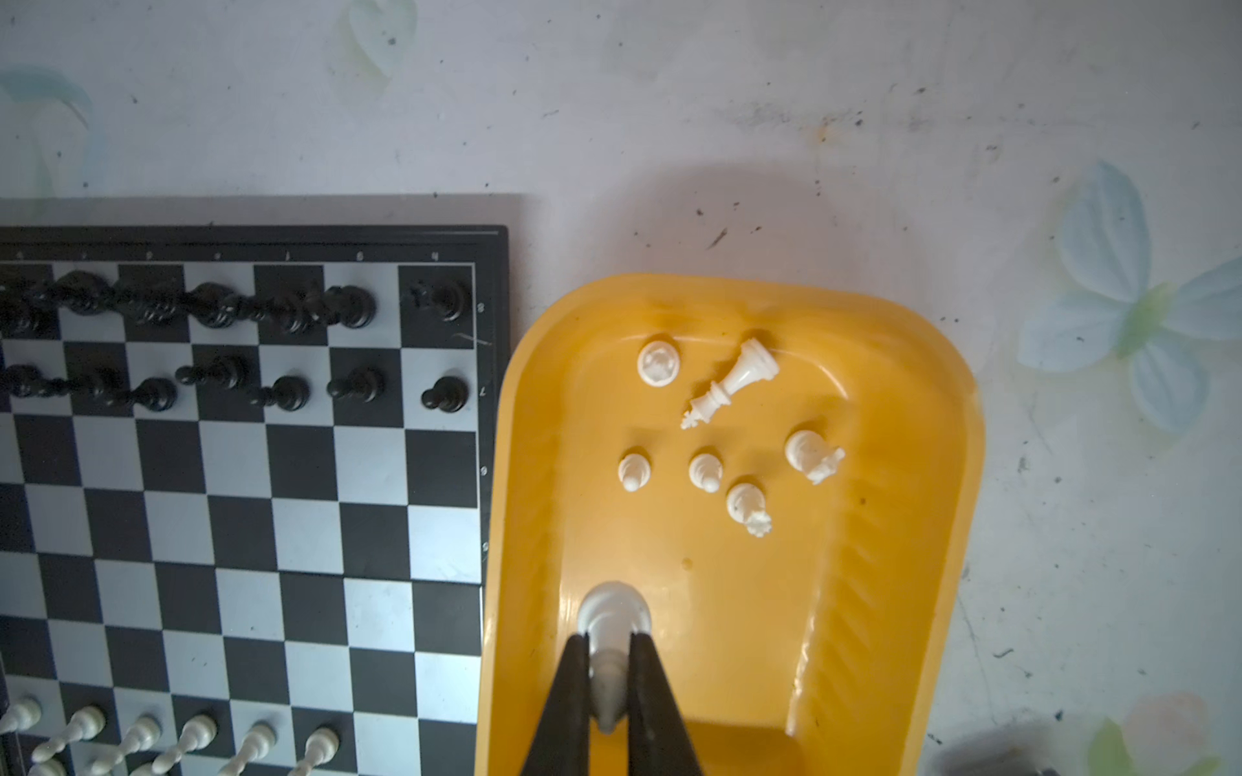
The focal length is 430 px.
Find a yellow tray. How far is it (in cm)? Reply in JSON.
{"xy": [799, 623], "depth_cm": 21.8}
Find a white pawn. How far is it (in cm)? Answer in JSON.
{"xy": [321, 745], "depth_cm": 22.6}
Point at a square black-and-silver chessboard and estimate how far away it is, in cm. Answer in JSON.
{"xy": [243, 556], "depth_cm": 22.3}
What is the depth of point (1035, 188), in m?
0.19
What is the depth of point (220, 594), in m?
0.23
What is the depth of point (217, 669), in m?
0.23
